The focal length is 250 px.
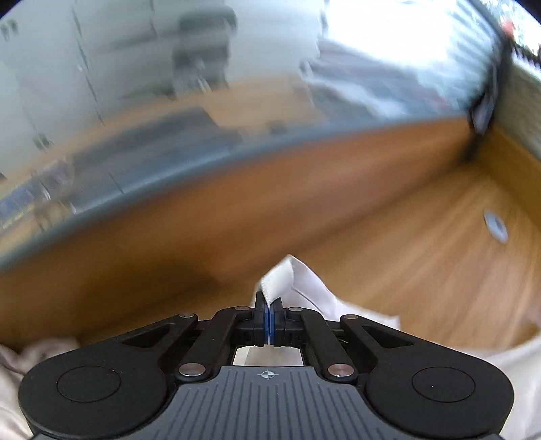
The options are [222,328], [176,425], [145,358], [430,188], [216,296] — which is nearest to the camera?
[176,425]

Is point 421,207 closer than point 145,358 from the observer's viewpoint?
No

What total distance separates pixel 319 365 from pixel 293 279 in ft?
0.29

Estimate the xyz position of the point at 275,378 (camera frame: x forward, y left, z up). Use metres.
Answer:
(0.056, -0.002, -0.036)

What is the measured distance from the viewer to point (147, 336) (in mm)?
76

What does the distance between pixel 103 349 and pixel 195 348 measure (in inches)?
1.17

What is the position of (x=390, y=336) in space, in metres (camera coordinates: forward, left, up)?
(0.076, -0.043, -0.036)

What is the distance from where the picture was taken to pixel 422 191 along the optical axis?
333 millimetres

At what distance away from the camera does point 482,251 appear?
25.7cm

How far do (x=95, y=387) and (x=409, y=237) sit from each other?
0.32 metres

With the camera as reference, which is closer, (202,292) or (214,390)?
(214,390)

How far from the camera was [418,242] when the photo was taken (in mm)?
268

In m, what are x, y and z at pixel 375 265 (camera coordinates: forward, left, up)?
(0.246, -0.114, -0.034)

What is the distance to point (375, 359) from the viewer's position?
6.2 centimetres

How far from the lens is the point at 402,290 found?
225 millimetres

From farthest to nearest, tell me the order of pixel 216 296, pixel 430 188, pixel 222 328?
pixel 430 188 → pixel 216 296 → pixel 222 328

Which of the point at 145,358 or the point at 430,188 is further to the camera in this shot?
the point at 430,188

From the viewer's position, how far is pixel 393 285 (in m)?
0.23

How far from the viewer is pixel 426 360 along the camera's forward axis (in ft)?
0.18

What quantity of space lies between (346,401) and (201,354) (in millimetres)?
41

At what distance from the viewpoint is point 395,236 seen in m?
0.28

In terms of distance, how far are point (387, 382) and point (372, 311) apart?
175mm

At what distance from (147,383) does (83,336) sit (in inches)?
9.50
